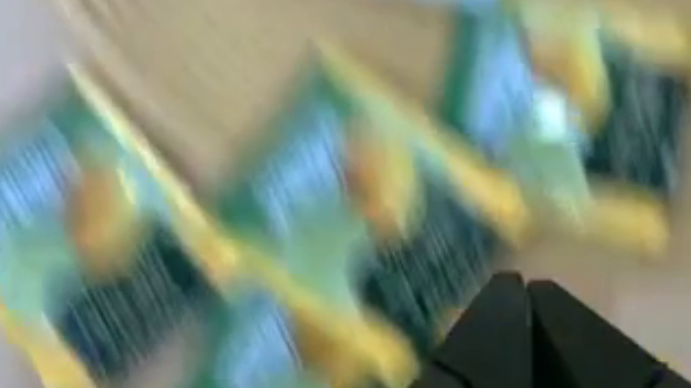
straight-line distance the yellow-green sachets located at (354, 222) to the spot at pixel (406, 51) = 5.2 centimetres
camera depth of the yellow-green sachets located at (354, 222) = 20.6 centimetres
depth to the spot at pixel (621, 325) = 20.6 centimetres
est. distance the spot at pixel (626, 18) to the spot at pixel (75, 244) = 17.3 centimetres
